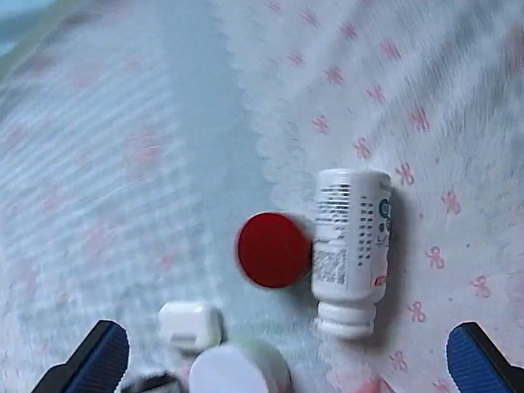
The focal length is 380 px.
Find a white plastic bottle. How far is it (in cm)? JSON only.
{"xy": [351, 253], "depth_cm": 23.0}
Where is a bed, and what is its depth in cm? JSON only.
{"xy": [500, 12], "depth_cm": 22.4}
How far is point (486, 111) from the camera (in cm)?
23.0
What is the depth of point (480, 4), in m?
0.230
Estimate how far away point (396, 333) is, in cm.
25.0
